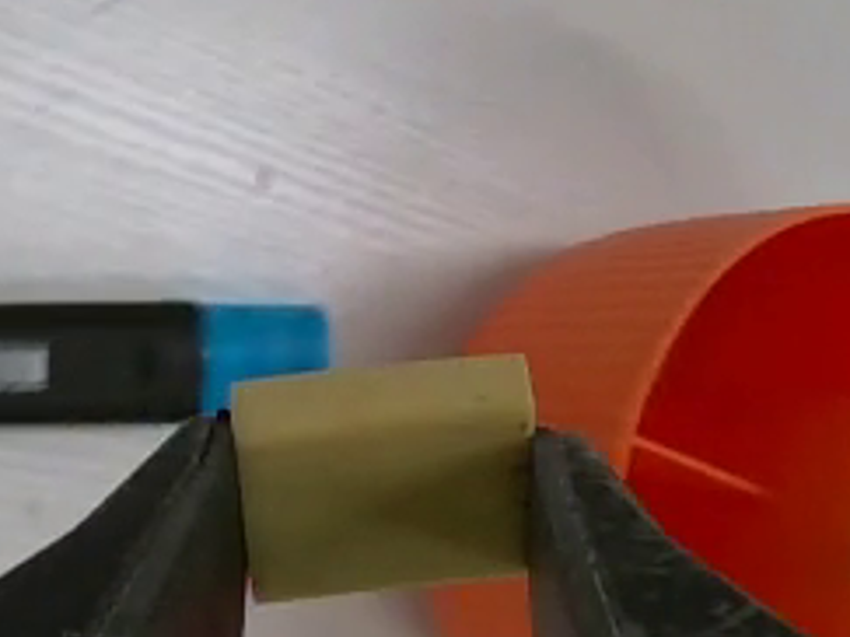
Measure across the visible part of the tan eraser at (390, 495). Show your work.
Physical size ~ 2.4 cm
Edges: (378, 368), (399, 588)
Size in the image = sqrt((399 - 378)**2 + (588 - 368)**2) = 221 px
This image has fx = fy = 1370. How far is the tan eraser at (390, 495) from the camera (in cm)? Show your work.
Distance = focal length * physical size / size in the image = 1370 * 2.4 / 221 = 14.9 cm
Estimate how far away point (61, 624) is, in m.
0.090
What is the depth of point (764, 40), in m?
0.422
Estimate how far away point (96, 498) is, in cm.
30.4
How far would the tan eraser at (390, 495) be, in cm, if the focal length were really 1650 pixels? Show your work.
Distance = focal length * physical size / size in the image = 1650 * 2.4 / 221 = 17.9 cm
